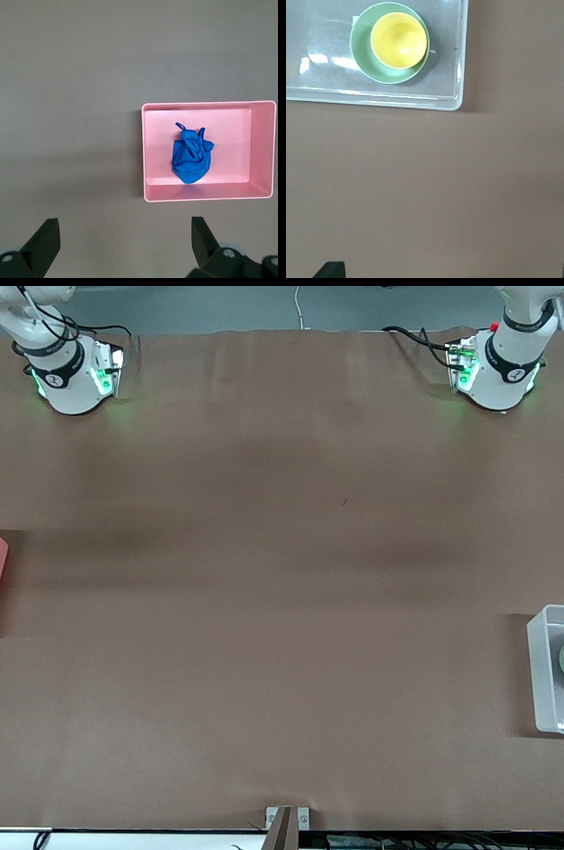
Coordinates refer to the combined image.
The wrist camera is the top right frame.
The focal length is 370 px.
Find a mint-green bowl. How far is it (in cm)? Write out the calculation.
Location: (364, 56)
Edges: (390, 2), (390, 84)
Span in pixels = 84 − 2 = 82 px
Actual span ≈ 12.2 cm
Depth = focal length × actual span / span in pixels = 370 × 12.2 / 82 = 55.0 cm
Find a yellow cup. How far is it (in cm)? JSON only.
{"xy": [399, 41], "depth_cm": 57.0}
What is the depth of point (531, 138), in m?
0.615
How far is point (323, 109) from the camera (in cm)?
60.7
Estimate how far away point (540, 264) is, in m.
0.646
